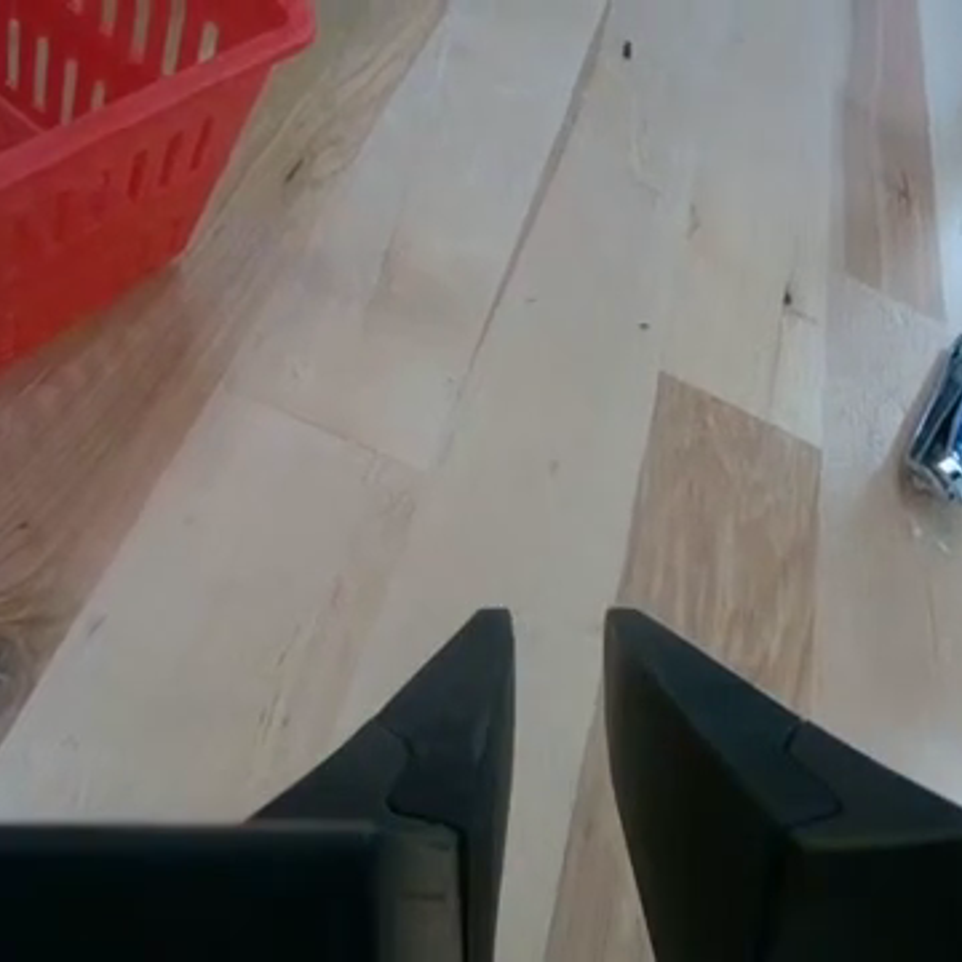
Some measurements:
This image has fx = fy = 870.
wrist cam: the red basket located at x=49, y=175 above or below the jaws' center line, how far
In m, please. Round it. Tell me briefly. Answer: Just 0.06m up.
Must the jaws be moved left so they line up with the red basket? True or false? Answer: true
